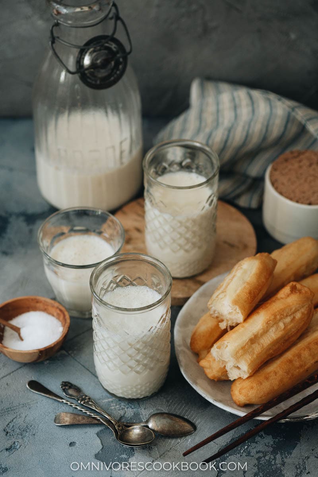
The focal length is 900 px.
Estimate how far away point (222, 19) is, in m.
1.06
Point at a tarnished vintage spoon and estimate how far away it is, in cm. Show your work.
Location: (152, 422)
Opposite edges: (55, 417), (195, 427)
Span in pixels = √((195 - 55)² + (427 - 417)²) = 140 px
Real span ≈ 12.6 cm
Distance from the camera = focal length · real span / span in pixels = 900 · 12.6 / 140 = 81.0 cm
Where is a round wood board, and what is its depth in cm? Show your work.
Location: (225, 247)
Opposite edges: (126, 237), (255, 250)
Span in pixels = √((255 - 126)² + (250 - 237)²) = 130 px
Real span ≈ 14.1 cm
Distance from the camera = focal length · real span / span in pixels = 900 · 14.1 / 130 = 97.6 cm
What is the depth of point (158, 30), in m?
1.07
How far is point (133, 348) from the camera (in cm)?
79.4
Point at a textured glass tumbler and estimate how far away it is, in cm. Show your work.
Location: (131, 324)
Opposite edges: (130, 253), (131, 398)
Span in pixels = √((131 - 130)² + (398 - 253)²) = 145 px
Real span ≈ 12.9 cm
Distance from the camera = focal length · real span / span in pixels = 900 · 12.9 / 145 = 80.1 cm
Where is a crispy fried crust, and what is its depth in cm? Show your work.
Location: (266, 331)
Opposite edges: (226, 365), (312, 291)
Span in pixels = √((312 - 226)² + (365 - 291)²) = 113 px
Real span ≈ 10.0 cm
Distance from the camera = focal length · real span / span in pixels = 900 · 10.0 / 113 = 79.6 cm
